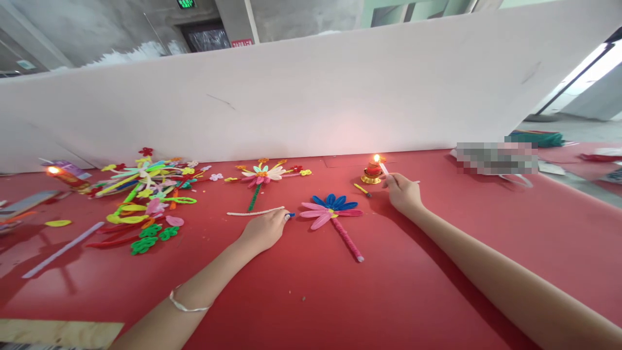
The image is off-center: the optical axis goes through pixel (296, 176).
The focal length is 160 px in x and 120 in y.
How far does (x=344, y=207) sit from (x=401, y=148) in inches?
16.94

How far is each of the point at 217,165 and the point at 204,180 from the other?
0.361 feet

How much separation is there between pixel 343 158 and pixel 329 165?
7.3 centimetres

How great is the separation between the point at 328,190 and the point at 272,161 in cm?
26.6

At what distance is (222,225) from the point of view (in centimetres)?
37.1

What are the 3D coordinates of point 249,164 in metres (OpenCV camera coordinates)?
(-0.176, -0.061, 0.592)

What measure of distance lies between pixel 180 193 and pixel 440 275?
2.150 ft

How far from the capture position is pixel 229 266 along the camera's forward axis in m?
0.258

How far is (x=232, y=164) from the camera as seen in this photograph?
2.009 ft

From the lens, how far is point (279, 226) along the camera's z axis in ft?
1.028

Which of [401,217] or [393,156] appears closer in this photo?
[401,217]

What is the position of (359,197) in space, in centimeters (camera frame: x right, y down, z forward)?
(16.0, 7.0, 40.0)

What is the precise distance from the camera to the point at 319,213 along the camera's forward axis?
356 millimetres

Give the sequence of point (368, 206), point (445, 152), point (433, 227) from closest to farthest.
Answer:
1. point (433, 227)
2. point (368, 206)
3. point (445, 152)

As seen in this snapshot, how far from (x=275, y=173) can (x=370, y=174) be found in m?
0.277

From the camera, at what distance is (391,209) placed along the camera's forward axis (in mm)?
359

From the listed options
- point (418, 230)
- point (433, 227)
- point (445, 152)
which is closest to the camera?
point (433, 227)

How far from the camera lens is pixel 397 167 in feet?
1.632

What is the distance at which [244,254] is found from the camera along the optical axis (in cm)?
27.1

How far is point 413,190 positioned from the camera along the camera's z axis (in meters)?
0.319

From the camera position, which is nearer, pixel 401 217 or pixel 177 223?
pixel 401 217

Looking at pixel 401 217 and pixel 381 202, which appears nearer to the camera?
pixel 401 217

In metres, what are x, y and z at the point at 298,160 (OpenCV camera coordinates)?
(0.008, -0.085, 0.591)
